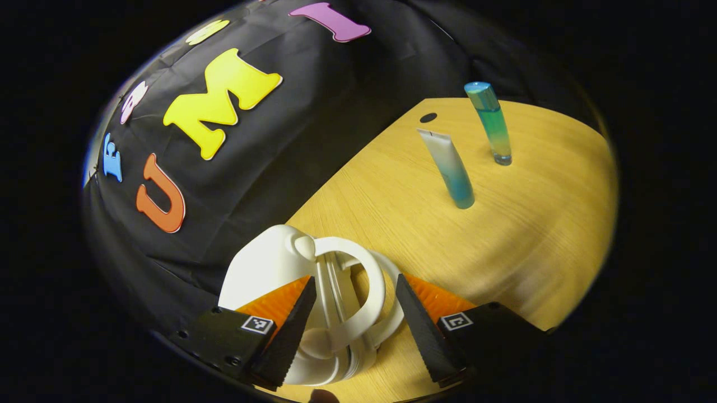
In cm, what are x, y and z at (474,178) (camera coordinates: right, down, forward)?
(18.0, -4.4, 23.1)

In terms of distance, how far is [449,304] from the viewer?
0.268 ft

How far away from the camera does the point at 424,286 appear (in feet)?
0.363

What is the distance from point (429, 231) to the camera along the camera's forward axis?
9.01 inches

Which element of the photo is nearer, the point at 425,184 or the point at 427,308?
the point at 427,308

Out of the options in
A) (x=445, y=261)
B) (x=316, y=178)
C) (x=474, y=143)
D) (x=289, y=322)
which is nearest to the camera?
(x=289, y=322)

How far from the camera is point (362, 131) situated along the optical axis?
482mm

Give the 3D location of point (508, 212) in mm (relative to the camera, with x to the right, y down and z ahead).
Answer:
(191, 13, 165)

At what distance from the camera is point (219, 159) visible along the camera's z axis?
1.272 ft

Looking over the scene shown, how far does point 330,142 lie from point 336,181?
0.129 metres

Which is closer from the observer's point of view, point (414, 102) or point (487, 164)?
point (487, 164)

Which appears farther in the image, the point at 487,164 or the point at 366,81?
the point at 366,81

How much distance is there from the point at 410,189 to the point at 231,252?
684mm

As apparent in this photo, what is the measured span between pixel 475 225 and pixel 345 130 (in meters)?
0.426

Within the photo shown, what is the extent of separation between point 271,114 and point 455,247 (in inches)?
20.31

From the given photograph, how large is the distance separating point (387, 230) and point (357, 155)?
315mm

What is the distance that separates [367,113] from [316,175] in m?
0.259

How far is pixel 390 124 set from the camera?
49.9 centimetres

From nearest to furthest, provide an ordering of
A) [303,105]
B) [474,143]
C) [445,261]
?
[445,261], [474,143], [303,105]

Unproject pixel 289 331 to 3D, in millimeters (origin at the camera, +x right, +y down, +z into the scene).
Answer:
(-38, 79, 67)

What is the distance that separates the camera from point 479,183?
21.8cm

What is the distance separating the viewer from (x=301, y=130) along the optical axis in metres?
0.425

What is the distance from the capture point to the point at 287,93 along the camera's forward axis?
0.357 metres
